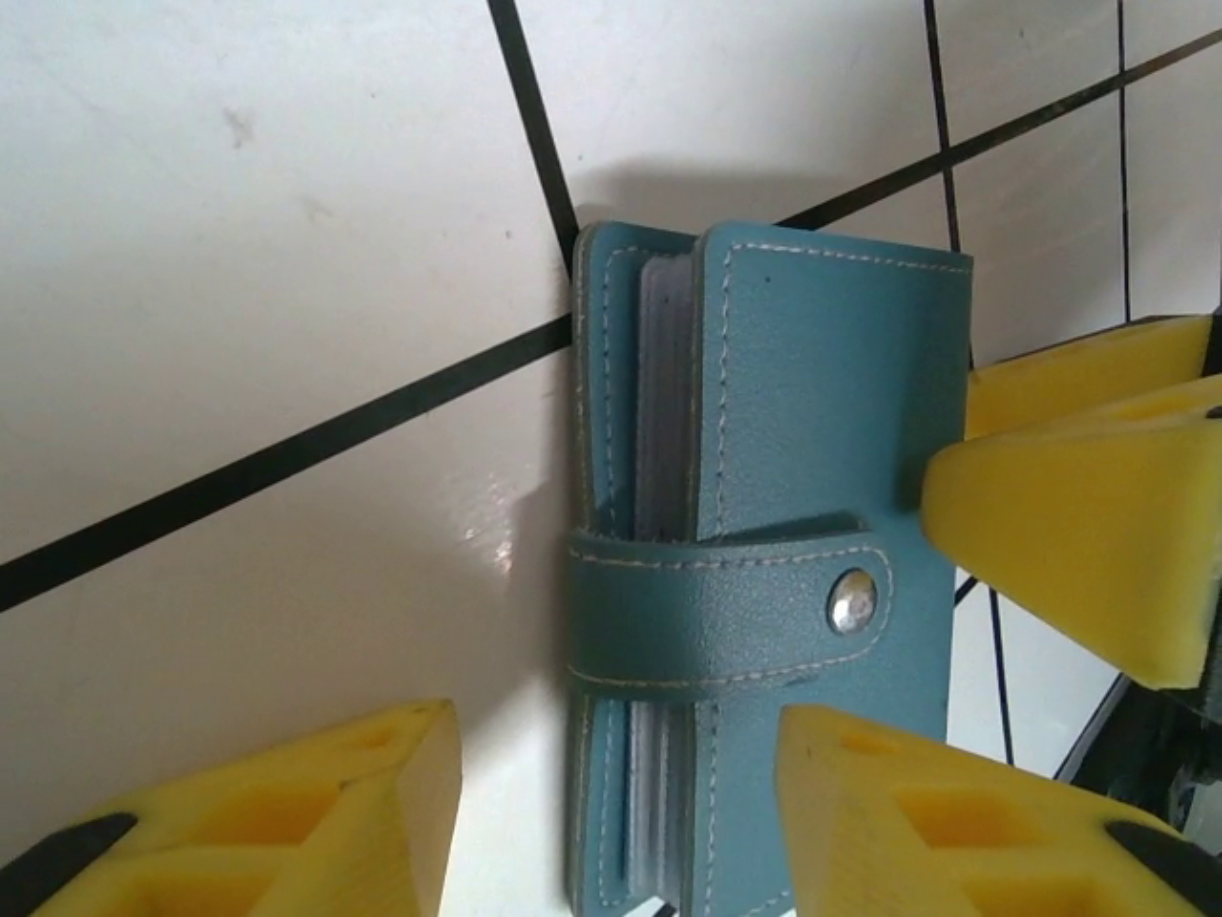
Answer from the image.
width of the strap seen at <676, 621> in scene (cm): 2
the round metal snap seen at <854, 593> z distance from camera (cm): 11
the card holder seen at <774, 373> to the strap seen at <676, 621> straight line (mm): 35
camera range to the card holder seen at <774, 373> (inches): 4
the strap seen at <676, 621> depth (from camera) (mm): 98
